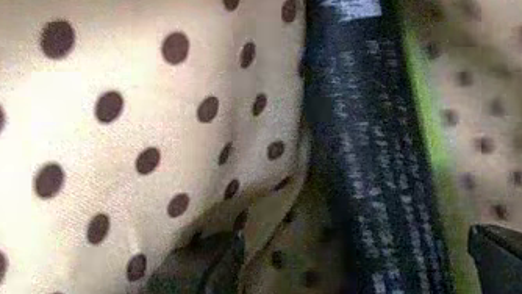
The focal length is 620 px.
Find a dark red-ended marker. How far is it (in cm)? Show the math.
Position in the image: (369, 213)
Endpoints: (328, 200), (432, 177)
Size in the image = √((432 − 328)² + (200 − 177)²) = 107 px
Actual size ≈ 2.0 cm
Distance = focal length × actual size ÷ size in the image = 620 × 2.0 ÷ 107 = 11.6 cm
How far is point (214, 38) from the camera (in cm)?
8.4
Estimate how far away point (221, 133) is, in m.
0.092
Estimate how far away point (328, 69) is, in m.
0.110
